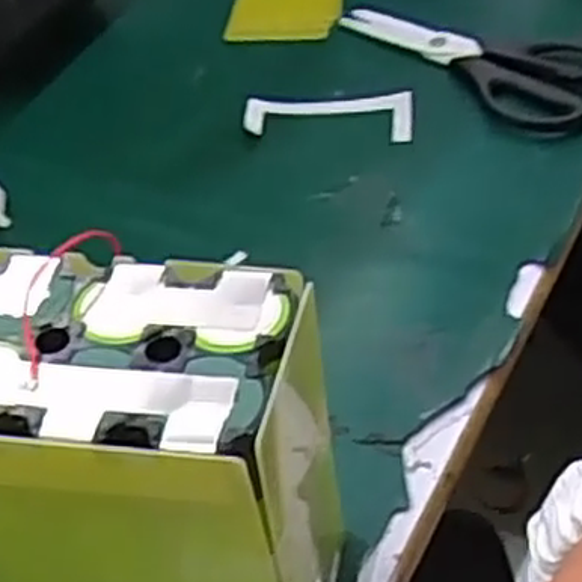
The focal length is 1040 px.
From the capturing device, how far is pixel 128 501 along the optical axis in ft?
0.989

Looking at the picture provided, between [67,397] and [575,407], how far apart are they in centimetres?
84.9

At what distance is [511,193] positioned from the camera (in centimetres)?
56.0

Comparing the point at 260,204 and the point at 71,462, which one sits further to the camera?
the point at 260,204

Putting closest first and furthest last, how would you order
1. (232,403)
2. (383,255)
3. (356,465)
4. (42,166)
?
(232,403)
(356,465)
(383,255)
(42,166)

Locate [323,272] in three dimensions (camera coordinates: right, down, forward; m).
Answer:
(0.017, -0.010, 0.533)

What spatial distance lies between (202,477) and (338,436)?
0.175 metres

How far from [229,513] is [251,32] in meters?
0.480

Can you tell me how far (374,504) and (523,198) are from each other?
212 mm

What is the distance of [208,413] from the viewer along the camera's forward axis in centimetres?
28.5

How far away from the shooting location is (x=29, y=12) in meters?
0.652

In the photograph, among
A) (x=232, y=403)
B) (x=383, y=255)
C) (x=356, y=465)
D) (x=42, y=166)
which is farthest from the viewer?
(x=42, y=166)

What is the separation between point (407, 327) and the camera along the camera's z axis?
499mm

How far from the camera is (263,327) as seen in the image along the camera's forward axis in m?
0.307

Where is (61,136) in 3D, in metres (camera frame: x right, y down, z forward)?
(-0.138, -0.093, 0.646)

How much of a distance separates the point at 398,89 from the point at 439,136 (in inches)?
1.91

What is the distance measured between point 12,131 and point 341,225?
0.232 meters

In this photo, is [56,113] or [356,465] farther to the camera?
[56,113]

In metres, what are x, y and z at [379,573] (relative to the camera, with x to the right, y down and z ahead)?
(0.034, 0.111, 0.402)

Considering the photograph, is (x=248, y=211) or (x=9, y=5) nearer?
(x=248, y=211)

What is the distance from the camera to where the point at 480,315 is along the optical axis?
0.502 metres

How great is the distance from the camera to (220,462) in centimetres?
27.7

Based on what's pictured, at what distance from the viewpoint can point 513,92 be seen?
616 millimetres
